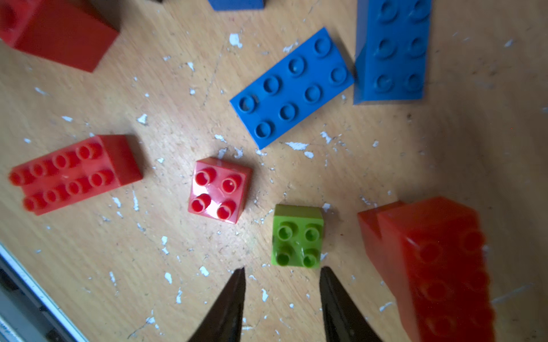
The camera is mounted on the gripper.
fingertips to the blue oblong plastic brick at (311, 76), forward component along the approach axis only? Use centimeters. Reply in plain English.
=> 5.1 centimetres or so.
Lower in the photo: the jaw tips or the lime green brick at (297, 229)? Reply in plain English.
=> In the photo, the jaw tips appear lower than the lime green brick at (297, 229).
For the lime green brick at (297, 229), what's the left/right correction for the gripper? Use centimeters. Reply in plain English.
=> 1.2 centimetres to the right.
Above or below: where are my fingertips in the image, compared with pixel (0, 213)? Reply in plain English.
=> In the image, the fingertips are below pixel (0, 213).
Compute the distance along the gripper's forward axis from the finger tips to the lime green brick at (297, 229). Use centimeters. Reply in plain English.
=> Approx. 2.9 centimetres.
